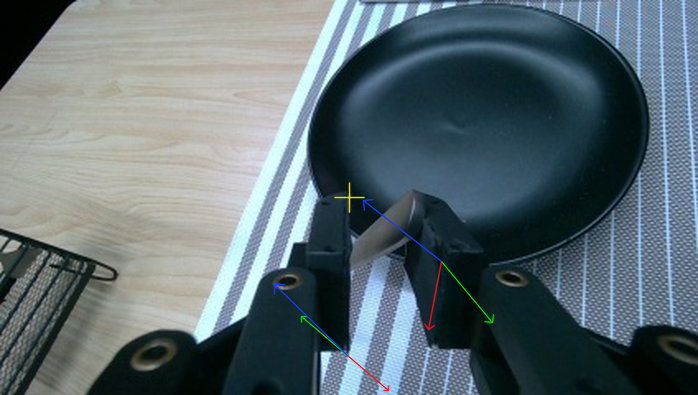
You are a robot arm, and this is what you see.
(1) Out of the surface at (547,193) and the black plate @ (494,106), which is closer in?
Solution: the surface at (547,193)
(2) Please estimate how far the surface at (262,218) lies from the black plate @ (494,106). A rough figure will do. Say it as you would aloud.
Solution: one hundred ninety-two millimetres
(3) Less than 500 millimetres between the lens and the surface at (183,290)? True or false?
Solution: true
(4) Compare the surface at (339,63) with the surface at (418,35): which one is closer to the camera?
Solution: the surface at (418,35)
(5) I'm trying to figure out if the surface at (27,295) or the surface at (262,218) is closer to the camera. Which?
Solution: the surface at (262,218)
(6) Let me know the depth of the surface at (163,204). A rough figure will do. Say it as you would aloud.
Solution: three hundred nineteen millimetres
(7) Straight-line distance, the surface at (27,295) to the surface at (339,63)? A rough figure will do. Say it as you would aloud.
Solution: three hundred fifty-six millimetres
